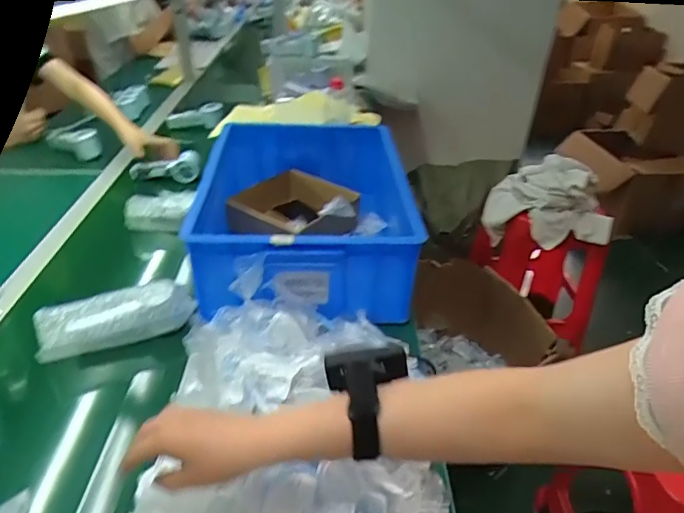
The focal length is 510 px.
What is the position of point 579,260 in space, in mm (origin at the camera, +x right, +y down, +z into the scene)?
(891, 15, 1904)

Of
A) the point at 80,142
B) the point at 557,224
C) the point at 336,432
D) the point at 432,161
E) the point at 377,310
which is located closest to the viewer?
the point at 336,432

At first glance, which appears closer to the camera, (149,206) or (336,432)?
(336,432)

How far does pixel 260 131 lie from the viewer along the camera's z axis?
109.2 centimetres

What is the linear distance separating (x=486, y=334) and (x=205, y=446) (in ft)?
4.717

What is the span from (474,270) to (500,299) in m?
0.158

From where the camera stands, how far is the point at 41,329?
683mm

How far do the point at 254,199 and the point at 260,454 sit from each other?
77.0 cm

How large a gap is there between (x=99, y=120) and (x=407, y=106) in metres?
1.054

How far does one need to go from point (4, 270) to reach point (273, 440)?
113.3cm

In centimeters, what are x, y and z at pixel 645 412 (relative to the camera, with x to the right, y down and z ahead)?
(15.0, 7.7, 25.1)

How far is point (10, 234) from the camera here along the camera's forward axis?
1.209 m

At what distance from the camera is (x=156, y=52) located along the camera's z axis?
206.7 cm

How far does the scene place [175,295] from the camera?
30.01 inches

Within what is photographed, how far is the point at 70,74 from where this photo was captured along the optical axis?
1.248 meters

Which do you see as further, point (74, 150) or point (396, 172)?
point (74, 150)

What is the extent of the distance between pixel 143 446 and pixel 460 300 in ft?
4.316

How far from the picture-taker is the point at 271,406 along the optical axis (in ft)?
1.849

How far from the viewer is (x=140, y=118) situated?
141.8 cm

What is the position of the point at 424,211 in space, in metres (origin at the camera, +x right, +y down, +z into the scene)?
(0.327, -0.181, 2.021)

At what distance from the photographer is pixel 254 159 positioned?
1129 millimetres

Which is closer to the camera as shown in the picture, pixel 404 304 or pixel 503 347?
pixel 404 304

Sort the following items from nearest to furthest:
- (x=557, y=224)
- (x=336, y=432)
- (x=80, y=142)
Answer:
(x=336, y=432), (x=80, y=142), (x=557, y=224)
